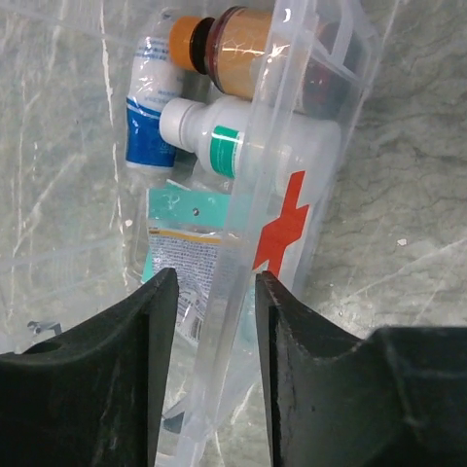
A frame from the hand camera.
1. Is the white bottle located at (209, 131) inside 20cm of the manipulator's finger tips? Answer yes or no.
yes
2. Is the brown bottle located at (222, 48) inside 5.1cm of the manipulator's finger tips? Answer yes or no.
no
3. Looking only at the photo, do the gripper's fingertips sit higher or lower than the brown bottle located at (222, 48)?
lower
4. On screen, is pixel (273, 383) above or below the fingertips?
below
